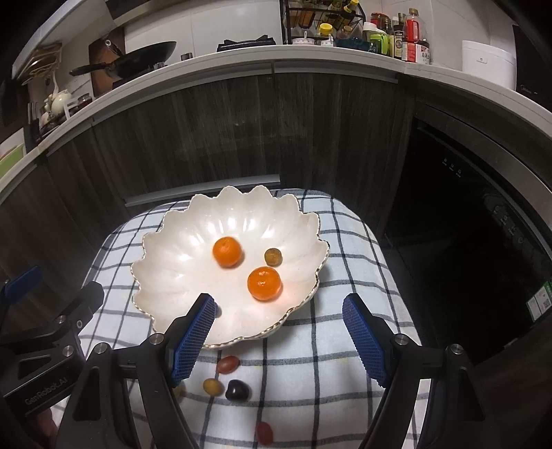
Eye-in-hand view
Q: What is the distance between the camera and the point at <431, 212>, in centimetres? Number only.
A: 48.2
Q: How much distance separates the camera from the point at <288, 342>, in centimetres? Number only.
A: 24.3
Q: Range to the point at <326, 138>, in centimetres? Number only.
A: 56.0
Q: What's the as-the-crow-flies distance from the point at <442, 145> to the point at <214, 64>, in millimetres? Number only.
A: 592
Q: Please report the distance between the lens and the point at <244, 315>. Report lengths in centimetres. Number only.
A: 26.8
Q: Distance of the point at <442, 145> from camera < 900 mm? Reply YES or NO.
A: YES.
